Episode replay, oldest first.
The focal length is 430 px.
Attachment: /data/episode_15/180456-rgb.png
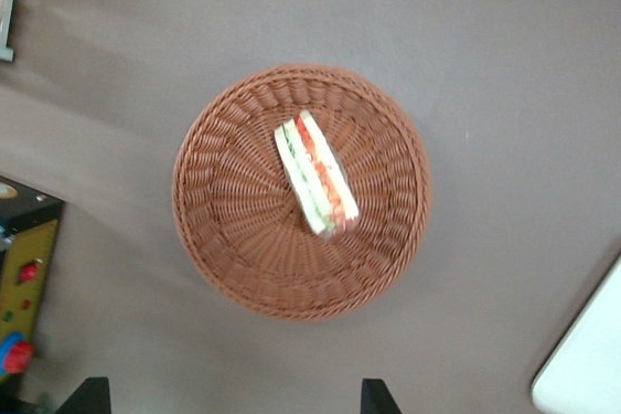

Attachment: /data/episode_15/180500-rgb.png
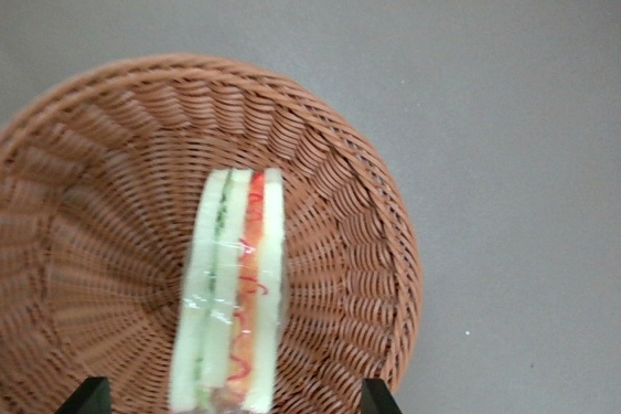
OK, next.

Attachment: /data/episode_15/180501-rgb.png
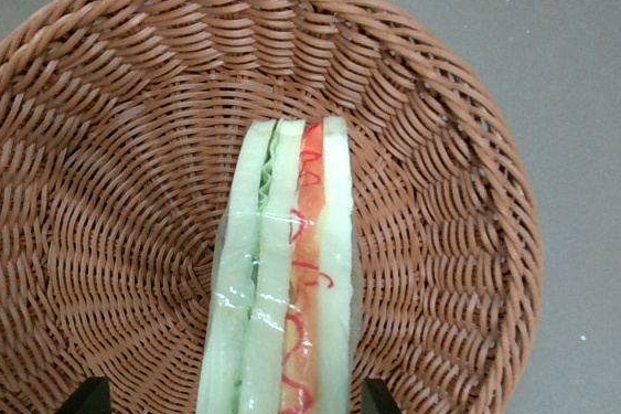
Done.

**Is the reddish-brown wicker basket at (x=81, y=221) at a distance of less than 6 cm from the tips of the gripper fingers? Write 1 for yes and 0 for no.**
0

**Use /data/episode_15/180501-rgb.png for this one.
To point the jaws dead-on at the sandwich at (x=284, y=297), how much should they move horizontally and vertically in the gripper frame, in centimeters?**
right 1.7, then up 3.7

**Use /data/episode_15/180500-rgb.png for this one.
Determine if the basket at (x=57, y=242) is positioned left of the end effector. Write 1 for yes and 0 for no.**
1

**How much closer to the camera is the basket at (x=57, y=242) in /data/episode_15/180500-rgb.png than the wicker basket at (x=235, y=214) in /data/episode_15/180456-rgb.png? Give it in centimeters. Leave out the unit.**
24.1

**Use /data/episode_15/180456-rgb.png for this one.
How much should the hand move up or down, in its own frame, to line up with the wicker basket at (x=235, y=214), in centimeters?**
up 3.0

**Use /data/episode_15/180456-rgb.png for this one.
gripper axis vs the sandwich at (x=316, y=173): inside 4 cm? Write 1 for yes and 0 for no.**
0

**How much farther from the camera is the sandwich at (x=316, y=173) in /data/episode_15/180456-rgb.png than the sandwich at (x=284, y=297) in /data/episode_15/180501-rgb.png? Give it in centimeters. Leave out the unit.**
29.1

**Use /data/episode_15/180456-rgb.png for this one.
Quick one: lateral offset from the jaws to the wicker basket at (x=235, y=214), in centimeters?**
left 3.0

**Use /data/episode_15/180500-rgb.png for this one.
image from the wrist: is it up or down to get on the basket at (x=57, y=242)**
up

